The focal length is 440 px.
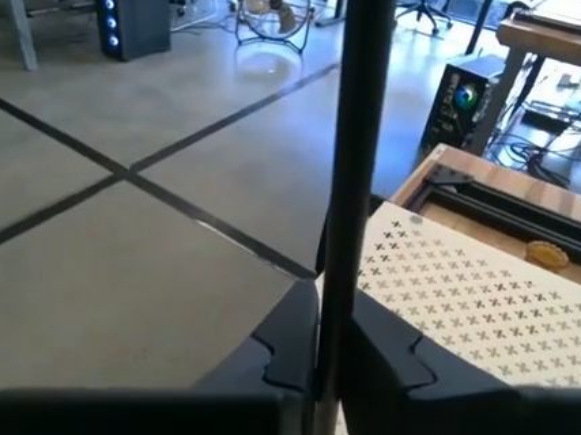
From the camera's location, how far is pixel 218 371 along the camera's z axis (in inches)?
2.44

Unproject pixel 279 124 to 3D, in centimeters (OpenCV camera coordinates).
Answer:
(-6.9, -57.9, 276.0)

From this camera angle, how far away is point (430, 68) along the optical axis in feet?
12.825

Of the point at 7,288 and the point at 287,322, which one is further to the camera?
the point at 7,288

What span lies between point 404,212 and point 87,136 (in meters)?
2.428

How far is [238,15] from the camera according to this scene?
3913 millimetres

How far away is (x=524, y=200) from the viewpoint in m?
0.657

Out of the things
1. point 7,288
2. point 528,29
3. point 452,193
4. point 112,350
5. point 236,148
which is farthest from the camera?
point 236,148

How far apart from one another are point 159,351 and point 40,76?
2.458 metres

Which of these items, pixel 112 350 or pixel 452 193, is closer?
pixel 452 193

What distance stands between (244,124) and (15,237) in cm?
143.2

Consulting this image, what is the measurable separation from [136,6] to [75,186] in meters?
1.884

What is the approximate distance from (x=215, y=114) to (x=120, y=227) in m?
1.187

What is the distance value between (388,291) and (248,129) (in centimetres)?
246.2

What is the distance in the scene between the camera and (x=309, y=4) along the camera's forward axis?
3859 millimetres

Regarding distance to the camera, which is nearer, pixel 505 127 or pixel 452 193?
pixel 452 193

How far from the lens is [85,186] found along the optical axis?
2.039 metres

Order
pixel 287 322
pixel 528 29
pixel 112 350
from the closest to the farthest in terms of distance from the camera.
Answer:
pixel 287 322 < pixel 112 350 < pixel 528 29

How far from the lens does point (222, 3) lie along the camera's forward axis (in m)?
4.546

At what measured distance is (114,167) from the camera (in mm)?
2193

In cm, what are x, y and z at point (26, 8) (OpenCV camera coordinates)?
(-190.4, -150.6, 314.7)

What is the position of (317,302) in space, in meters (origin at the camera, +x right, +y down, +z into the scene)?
(0.006, 0.017, 0.090)

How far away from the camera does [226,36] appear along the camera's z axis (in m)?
4.051
